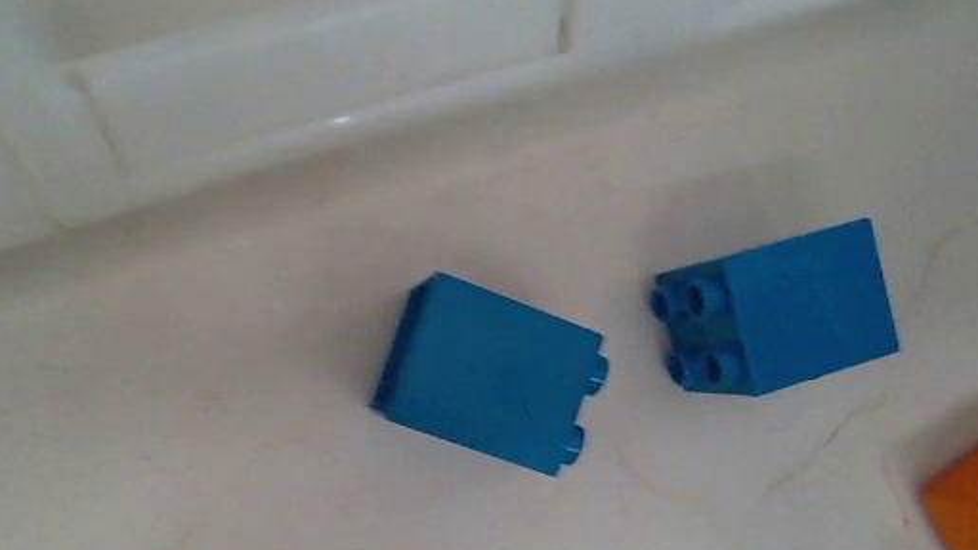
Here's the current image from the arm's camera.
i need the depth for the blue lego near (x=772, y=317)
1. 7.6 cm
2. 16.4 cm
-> 2
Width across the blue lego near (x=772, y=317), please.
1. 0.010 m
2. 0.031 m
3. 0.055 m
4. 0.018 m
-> 2
